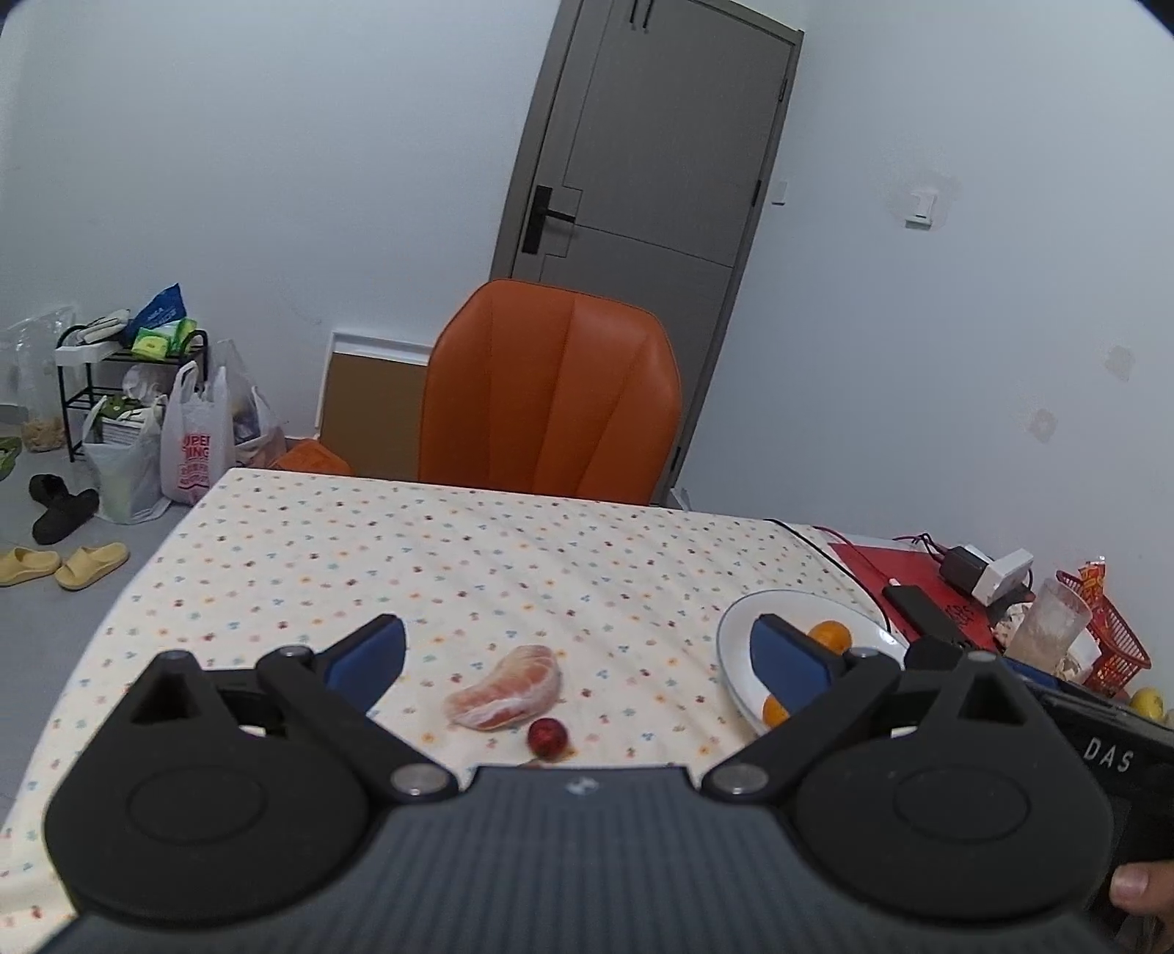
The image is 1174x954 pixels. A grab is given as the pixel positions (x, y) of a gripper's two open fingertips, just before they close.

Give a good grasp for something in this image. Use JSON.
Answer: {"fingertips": [[510, 732], [581, 754]]}

